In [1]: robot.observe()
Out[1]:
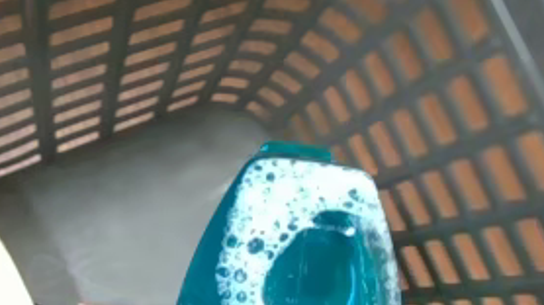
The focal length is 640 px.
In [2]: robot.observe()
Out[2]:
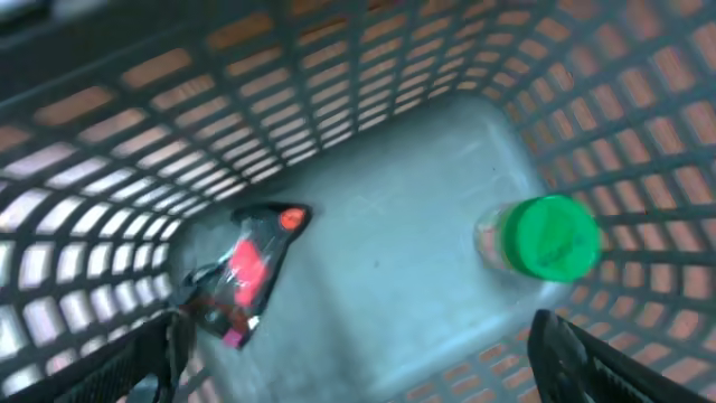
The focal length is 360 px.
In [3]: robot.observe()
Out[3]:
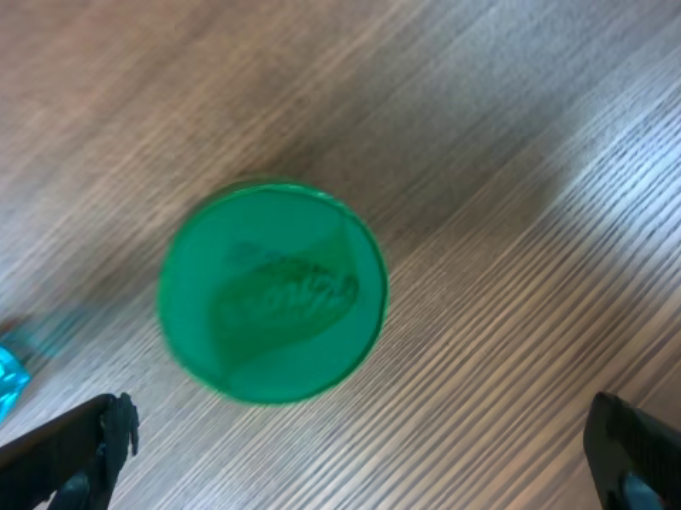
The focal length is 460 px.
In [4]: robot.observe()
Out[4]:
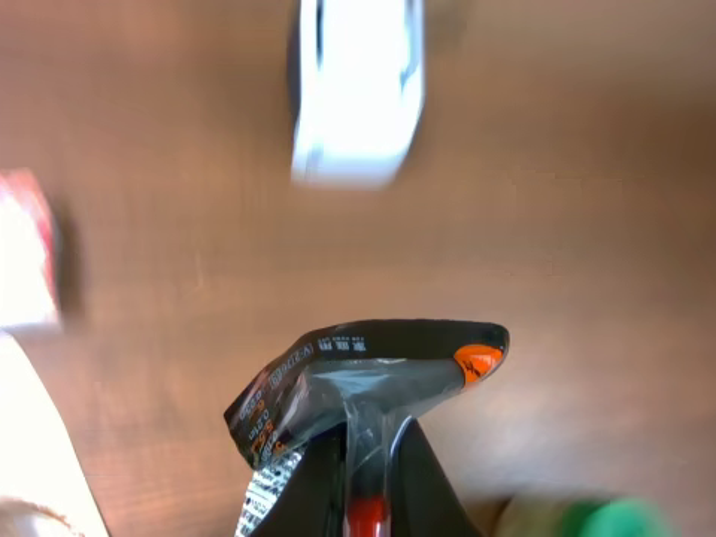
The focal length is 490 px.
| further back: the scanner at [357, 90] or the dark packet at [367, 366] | the scanner |
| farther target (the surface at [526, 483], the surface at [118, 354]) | the surface at [526, 483] |
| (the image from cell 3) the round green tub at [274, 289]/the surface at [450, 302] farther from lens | the surface at [450, 302] |
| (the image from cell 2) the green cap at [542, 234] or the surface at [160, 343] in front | the surface at [160, 343] |
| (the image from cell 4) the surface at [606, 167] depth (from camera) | 53.8 centimeters |
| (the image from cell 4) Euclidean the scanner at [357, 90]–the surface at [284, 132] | 7.9 centimeters |
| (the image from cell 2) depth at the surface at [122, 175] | 21.2 centimeters |
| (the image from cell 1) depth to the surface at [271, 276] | 9.4 centimeters |
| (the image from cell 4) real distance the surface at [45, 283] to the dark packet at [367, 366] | 26.2 centimeters |
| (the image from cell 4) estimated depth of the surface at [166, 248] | 33.2 centimeters |
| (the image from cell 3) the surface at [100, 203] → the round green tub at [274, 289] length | 10.6 centimeters |
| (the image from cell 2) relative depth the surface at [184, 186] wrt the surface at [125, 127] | 9.2 centimeters |
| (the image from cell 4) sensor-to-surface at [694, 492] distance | 41.1 centimeters |
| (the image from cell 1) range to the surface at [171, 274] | 40.4 centimeters |
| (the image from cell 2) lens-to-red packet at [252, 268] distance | 32.2 centimeters |
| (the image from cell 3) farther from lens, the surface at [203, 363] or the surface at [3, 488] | the surface at [203, 363] |
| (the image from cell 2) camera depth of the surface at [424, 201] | 35.4 centimeters |
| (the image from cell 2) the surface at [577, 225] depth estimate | 27.2 centimeters |
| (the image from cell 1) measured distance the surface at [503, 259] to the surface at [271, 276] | 23.0 centimeters |
